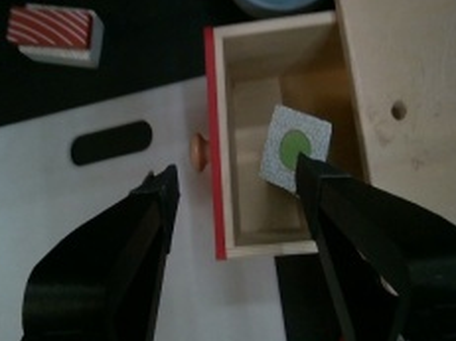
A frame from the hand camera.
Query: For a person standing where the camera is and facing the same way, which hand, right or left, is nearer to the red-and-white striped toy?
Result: Left
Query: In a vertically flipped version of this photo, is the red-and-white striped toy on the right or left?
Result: Left
